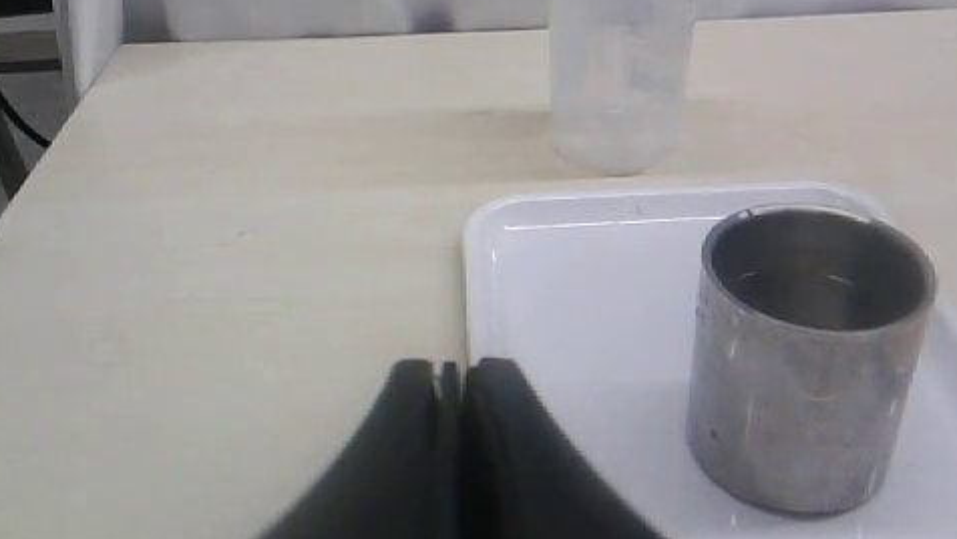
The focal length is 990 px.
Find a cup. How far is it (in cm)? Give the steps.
Location: (815, 306)
Edge pixels: (795, 511), (825, 207)
Apparent size = sqrt((825 - 795)**2 + (511 - 207)**2) = 305 px
Physical size ~ 10.1 cm
Distance = focal length * physical size / apparent size = 990 * 10.1 / 305 = 32.8 cm
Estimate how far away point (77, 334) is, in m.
0.427
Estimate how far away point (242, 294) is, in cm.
44.5
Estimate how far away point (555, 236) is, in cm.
47.2
